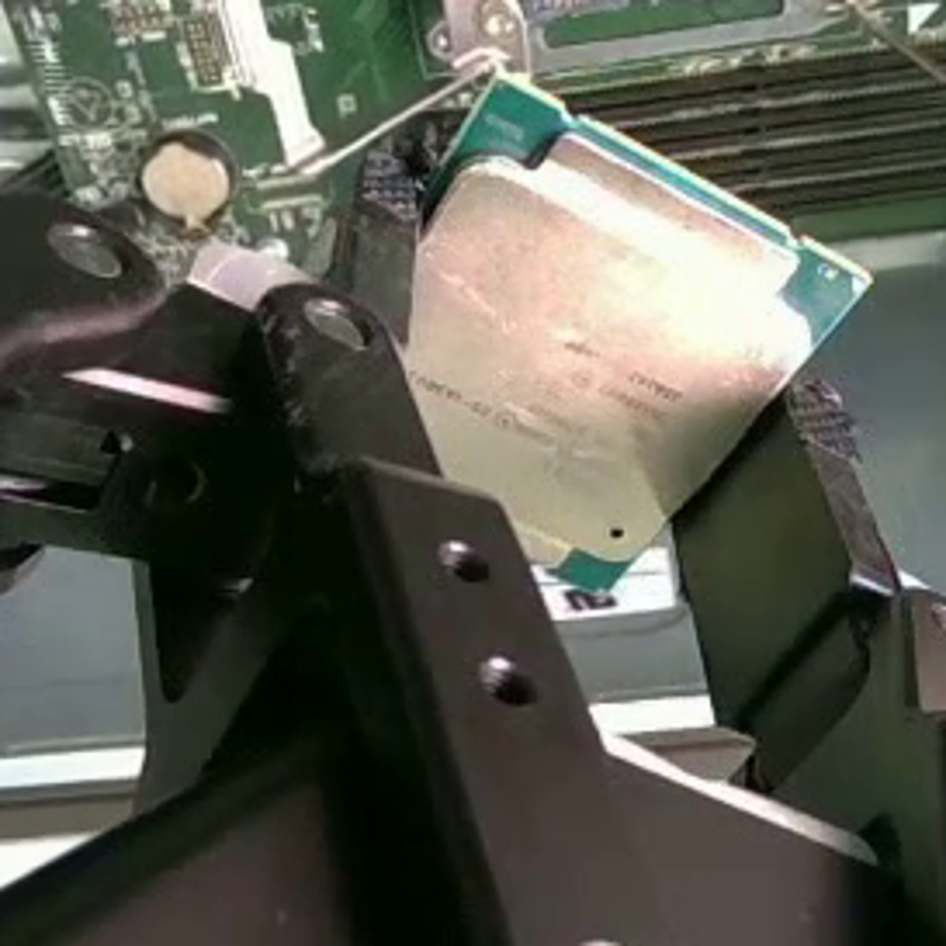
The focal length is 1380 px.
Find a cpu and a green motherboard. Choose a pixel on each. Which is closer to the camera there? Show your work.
Cpu: pixel (611, 306), depth ≈ 14.2 cm
Green motherboard: pixel (285, 116), depth ≈ 31.7 cm
Comparison: 14.2 < 31.7
Closer: cpu
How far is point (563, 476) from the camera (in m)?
0.151
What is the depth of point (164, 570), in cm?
11.4
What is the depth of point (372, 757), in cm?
7.9
